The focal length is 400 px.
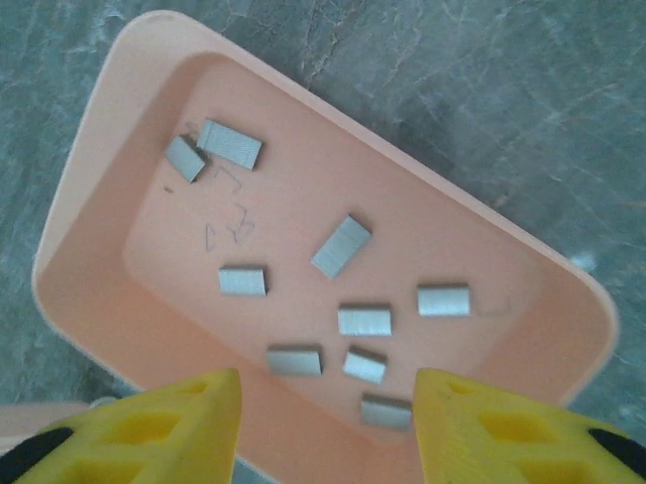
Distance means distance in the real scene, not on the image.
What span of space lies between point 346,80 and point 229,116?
0.051 m

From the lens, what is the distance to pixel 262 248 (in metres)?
0.177

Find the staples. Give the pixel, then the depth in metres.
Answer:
(363, 321), 0.170 metres

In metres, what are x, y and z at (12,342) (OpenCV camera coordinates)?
(-0.182, 0.060, 0.226)

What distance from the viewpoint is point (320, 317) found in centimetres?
17.9

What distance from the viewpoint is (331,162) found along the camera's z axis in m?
0.161

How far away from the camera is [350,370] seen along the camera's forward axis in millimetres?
179

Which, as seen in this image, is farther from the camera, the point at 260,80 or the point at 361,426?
the point at 361,426

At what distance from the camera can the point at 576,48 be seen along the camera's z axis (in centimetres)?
13.6

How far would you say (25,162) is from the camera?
193 millimetres

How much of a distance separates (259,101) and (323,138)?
0.030 metres

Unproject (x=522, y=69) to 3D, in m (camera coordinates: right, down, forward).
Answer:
(0.070, -0.061, 0.140)

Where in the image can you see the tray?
(101, 171)

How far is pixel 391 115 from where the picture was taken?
0.504 feet

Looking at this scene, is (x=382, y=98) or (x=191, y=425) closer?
(x=191, y=425)

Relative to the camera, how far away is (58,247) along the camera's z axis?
0.523 ft

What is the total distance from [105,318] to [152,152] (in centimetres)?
7.4

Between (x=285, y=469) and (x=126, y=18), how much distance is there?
0.655ft

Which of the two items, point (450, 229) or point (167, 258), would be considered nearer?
point (450, 229)
